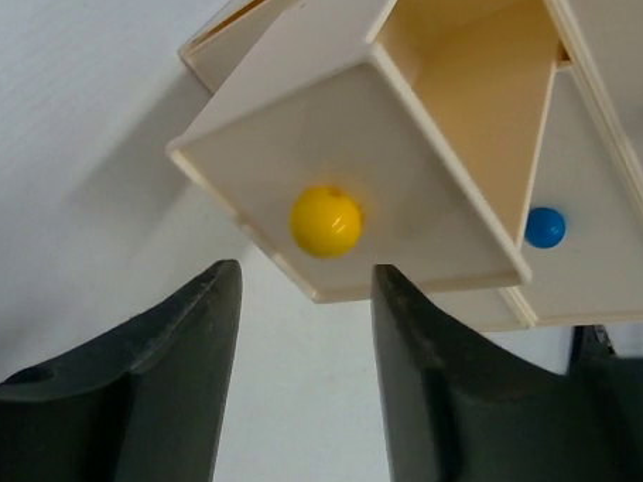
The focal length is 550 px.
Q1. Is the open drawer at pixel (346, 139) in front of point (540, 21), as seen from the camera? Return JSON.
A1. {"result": true}

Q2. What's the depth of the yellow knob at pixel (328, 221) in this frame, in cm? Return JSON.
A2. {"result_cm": 13.7}

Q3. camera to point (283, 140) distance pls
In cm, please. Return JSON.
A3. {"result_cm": 13.2}

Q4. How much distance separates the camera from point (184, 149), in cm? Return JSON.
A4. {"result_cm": 15.1}

